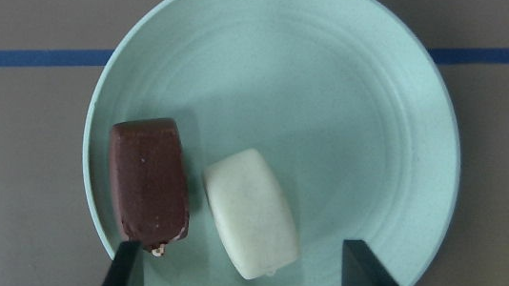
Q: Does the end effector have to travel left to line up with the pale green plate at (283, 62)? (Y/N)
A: N
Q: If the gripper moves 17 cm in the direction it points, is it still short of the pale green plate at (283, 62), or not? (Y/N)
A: N
